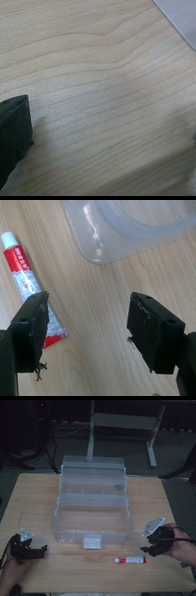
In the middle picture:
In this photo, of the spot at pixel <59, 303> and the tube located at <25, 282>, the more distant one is the spot at pixel <59, 303>.
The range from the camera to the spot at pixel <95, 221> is 22 cm.
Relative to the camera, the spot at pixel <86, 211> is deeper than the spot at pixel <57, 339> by 3 cm.
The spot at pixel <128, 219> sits 23 cm from the camera.
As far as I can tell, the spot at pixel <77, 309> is 21 cm from the camera.
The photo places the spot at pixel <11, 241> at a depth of 17 cm.
